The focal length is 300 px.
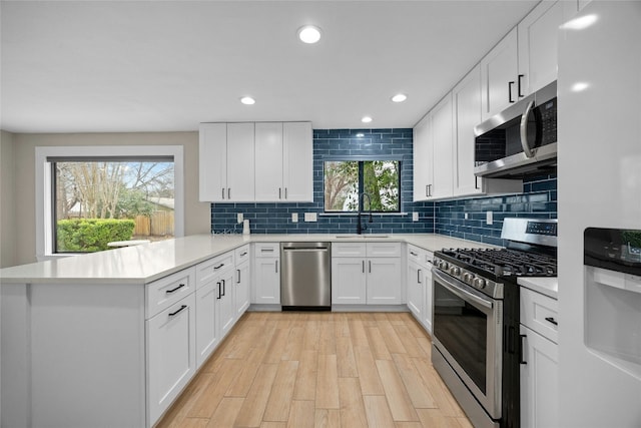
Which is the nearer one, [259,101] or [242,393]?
[242,393]

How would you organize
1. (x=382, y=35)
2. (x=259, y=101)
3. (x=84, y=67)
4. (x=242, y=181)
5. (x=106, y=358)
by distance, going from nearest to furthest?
1. (x=106, y=358)
2. (x=382, y=35)
3. (x=84, y=67)
4. (x=259, y=101)
5. (x=242, y=181)

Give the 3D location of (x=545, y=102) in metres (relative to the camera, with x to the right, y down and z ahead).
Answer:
(1.13, -0.56, 1.54)

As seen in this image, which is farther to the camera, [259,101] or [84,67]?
[259,101]

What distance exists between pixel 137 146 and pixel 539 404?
16.3ft

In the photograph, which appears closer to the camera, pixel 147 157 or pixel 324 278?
pixel 324 278

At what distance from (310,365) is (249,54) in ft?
7.83

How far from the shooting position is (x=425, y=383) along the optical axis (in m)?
2.12

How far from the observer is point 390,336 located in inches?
116

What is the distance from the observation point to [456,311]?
193 cm

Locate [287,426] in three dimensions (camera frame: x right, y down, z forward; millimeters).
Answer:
(-182, 1190, 1708)

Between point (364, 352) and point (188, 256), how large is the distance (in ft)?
5.36

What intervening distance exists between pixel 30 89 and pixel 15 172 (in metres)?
2.32

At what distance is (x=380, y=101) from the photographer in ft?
10.4

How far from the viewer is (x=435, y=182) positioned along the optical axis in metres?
3.29

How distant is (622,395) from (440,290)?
5.03 ft

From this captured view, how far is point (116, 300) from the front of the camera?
150 centimetres

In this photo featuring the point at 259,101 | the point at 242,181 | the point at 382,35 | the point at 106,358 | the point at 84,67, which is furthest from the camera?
the point at 242,181

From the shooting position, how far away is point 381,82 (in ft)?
8.85

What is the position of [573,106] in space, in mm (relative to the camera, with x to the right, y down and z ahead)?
(675, -286, 813)

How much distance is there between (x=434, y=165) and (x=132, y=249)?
300 cm

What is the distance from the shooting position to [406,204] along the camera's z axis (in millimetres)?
4207

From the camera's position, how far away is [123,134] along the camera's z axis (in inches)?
170
